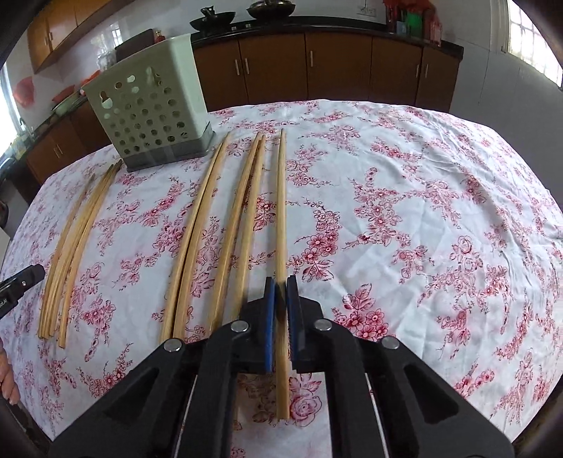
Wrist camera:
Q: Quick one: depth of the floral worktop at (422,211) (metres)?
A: Close to 0.156 m.
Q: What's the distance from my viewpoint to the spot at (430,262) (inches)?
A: That's 5.0 in.
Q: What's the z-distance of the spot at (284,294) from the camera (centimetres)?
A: Maybe 12.3 cm.
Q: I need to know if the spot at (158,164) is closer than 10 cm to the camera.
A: No.
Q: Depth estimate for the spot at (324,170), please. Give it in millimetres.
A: About 197 mm from the camera.
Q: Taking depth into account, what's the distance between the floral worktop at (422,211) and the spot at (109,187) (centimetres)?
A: It comes to 36.1 cm.
